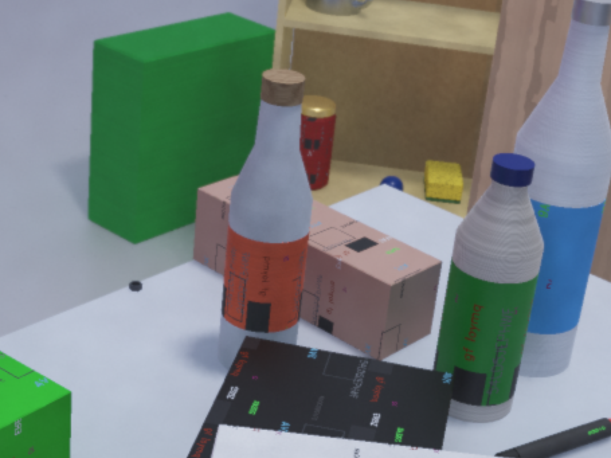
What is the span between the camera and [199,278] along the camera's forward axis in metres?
1.113

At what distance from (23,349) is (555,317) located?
1.333 feet

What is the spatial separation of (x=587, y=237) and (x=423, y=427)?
221 mm

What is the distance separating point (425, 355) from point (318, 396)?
0.183 metres

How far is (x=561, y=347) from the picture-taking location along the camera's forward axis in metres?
1.015

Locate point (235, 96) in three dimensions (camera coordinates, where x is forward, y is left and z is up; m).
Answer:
(2.577, 0.138, 0.264)

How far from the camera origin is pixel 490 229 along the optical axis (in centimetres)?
89.7

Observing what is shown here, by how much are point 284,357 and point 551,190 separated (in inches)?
9.19

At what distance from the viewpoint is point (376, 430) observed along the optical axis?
0.845 meters

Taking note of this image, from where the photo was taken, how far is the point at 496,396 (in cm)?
94.8

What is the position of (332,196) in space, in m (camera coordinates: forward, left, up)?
(2.074, -0.043, 0.052)

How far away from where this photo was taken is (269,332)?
965 mm

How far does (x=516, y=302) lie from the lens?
35.95 inches

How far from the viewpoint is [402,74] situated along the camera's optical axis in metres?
2.634

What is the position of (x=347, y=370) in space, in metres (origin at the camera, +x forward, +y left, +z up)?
(0.908, -0.029, -0.099)

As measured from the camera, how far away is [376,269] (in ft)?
3.313
